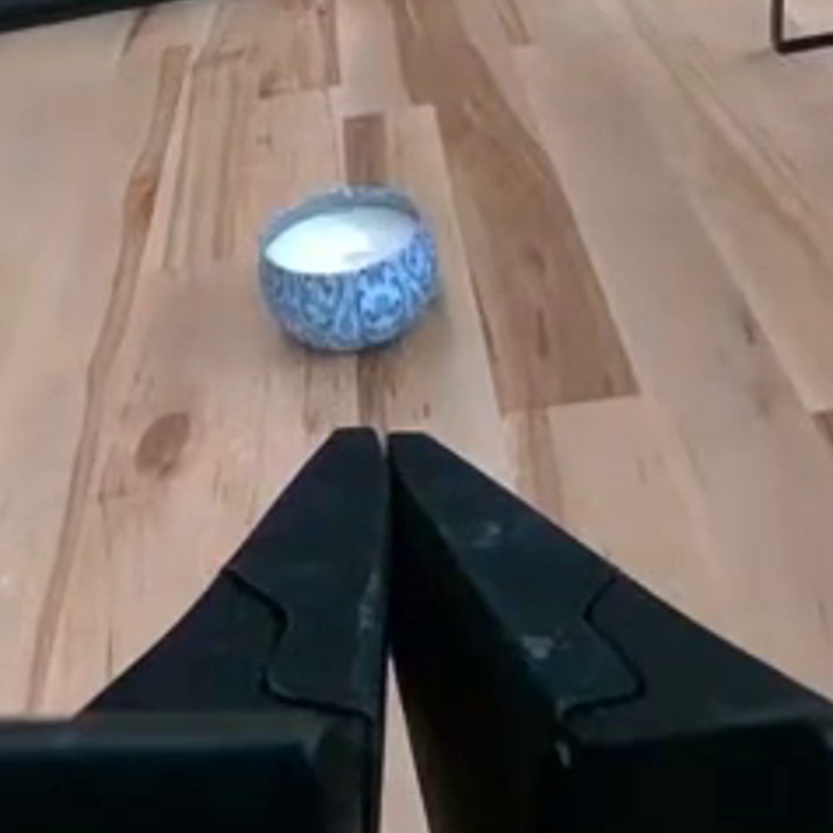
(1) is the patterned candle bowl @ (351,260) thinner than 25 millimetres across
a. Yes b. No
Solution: b
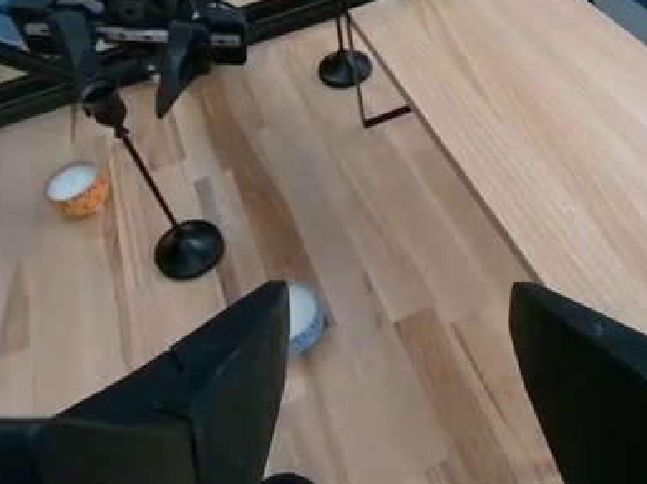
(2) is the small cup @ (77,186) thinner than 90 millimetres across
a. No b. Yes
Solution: b
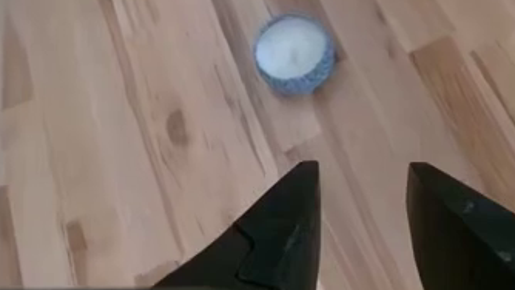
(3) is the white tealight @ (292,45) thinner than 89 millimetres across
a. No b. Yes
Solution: b
